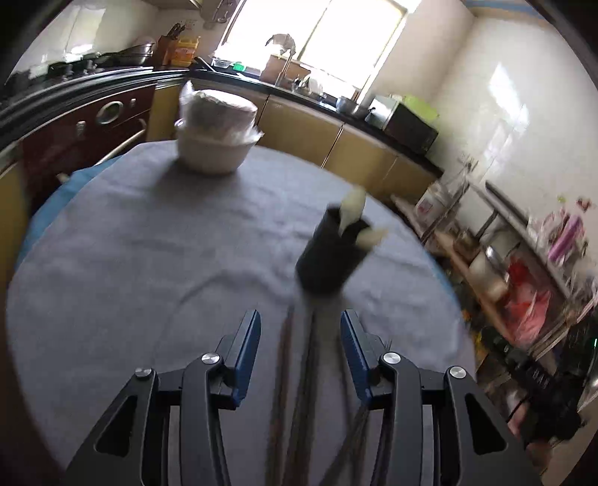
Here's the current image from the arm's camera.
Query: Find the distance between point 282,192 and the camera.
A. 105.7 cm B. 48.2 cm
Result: B
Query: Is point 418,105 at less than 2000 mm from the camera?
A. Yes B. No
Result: A
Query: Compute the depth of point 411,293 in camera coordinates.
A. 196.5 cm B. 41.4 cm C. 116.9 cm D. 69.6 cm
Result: B
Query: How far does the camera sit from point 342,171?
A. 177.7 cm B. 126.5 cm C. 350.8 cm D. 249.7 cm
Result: B
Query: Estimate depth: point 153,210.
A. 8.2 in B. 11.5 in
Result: B
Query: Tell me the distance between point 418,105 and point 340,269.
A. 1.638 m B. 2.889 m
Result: A
